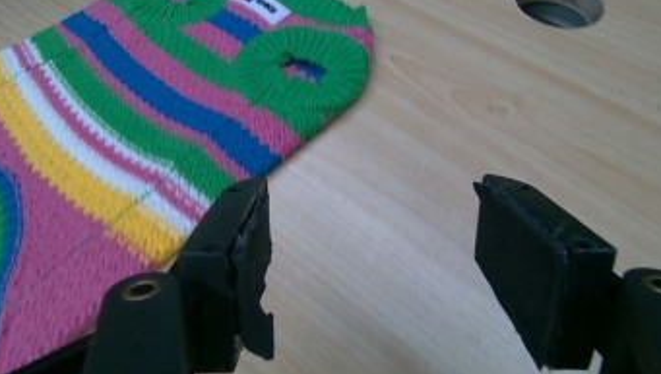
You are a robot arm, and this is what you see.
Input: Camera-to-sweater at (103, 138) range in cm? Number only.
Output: 19.5
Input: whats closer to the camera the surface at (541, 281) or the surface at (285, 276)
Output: surface at (541, 281)
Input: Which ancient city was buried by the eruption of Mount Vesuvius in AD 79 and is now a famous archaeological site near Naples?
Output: The city was Pompeii.
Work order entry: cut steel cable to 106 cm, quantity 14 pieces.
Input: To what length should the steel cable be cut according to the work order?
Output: 106 cm
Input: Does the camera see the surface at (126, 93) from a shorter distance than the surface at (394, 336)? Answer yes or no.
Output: no
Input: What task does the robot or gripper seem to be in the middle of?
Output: It seems to be getting ready to handle a knitted garment lying on a table.
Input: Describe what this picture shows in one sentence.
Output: A colorful striped knit garment lies on a light wood-grain tabletop, with the two black jaws of a gripper in the foreground.
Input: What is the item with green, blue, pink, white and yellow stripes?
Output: It is a small knitted garment, like a sweater for a pet or a doll.
